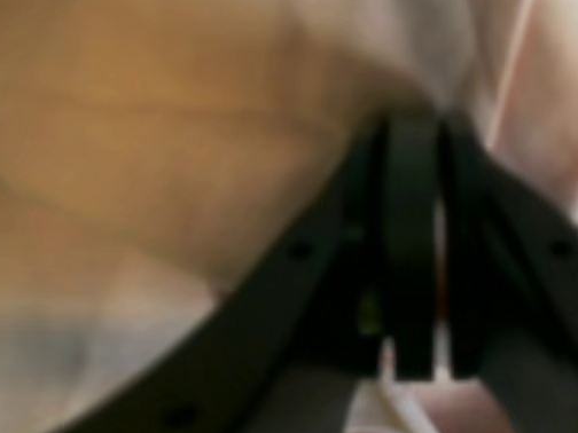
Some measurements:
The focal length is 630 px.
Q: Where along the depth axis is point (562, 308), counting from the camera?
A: ~67 millimetres
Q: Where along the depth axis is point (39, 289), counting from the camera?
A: ~135 millimetres
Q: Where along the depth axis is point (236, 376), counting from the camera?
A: ~66 millimetres
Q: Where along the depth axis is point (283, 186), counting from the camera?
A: ~113 millimetres
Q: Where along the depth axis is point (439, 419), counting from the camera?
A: ~124 millimetres
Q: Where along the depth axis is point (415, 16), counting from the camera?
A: ~93 millimetres
